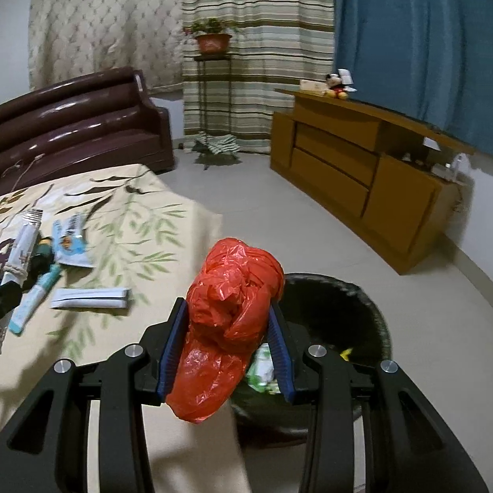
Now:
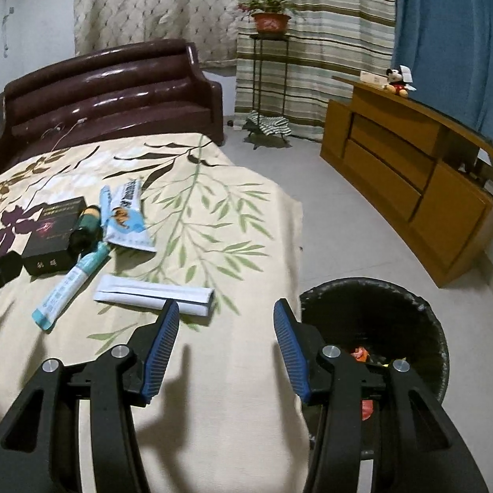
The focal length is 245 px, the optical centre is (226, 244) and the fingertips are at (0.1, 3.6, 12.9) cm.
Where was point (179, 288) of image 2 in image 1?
[106, 289]
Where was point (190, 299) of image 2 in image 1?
[112, 296]
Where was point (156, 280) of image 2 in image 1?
[92, 287]
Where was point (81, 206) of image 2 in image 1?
[38, 238]
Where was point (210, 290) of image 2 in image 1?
[128, 288]
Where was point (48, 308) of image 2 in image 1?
[19, 317]
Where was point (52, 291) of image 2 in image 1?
[20, 305]
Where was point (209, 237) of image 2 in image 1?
[133, 252]
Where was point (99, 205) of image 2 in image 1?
[51, 236]
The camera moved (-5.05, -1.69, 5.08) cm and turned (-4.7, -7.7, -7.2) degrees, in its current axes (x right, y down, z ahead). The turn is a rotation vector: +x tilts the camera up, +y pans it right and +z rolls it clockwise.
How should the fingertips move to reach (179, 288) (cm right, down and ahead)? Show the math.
Match in image 1: (106, 289)
Lens distortion: too large to triangulate
Depth by eye ≈ 15.5 cm
Right of the camera = (x - centre x) * depth / focal length = (179 - 226) * 15.5 / 245 = -3.0 cm
Down from the camera = (y - centre y) * depth / focal length = (288 - 244) * 15.5 / 245 = 2.8 cm
Offset = (right, down, depth) - fingertips = (-3.0, 2.8, 15.5) - (0.1, 3.6, 12.9) = (-3.1, -0.8, 2.6) cm
Between the fingers? no
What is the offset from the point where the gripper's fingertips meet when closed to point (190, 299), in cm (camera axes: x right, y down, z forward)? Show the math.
Match in image 1: (112, 296)
Lens distortion: too large to triangulate
Depth by eye ≈ 14.7 cm
Right of the camera = (x - centre x) * depth / focal length = (190 - 226) * 14.7 / 245 = -2.2 cm
Down from the camera = (y - centre y) * depth / focal length = (299 - 244) * 14.7 / 245 = 3.3 cm
Offset = (right, down, depth) - fingertips = (-2.2, 3.3, 14.7) - (0.1, 3.6, 12.9) = (-2.3, -0.3, 1.8) cm
Between the fingers? no
